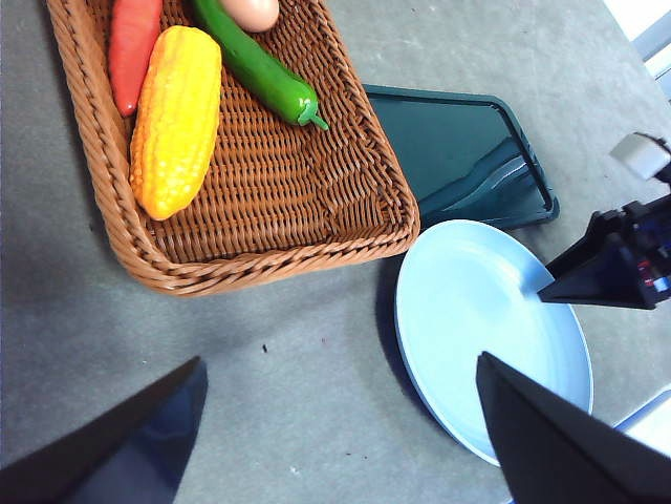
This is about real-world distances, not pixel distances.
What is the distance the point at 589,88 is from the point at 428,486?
670 millimetres

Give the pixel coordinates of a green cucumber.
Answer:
(257, 65)

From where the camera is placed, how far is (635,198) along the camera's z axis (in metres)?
0.657

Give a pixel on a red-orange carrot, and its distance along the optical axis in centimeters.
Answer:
(134, 43), 30.3 centimeters

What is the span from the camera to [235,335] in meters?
0.298

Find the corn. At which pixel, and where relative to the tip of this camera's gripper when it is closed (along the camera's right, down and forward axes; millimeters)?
[176,118], offset (-97, -107, 151)

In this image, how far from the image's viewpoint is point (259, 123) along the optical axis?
36.5 cm

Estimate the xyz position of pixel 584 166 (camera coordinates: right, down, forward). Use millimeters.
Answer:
(314, -112, 625)

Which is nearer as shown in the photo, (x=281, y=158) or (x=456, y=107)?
(x=281, y=158)

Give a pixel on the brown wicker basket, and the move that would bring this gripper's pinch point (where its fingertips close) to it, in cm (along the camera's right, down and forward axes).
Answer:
(253,268), offset (-4.9, -2.1, 12.8)

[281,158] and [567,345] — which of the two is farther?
[567,345]

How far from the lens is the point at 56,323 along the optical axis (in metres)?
0.253

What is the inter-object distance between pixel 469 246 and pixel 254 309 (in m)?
0.212

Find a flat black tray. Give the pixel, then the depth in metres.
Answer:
[451, 138], 0.501 metres

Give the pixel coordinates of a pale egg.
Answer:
[250,12]

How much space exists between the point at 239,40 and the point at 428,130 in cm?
21.1

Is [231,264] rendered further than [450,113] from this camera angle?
No

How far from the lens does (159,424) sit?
0.096 meters

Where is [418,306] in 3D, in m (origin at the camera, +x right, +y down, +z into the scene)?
(0.060, 0.043, 0.379)

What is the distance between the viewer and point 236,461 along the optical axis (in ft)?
0.880

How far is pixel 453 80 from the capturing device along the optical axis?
555 mm

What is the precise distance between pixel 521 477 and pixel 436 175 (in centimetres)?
38.6

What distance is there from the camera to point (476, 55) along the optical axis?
23.93 inches
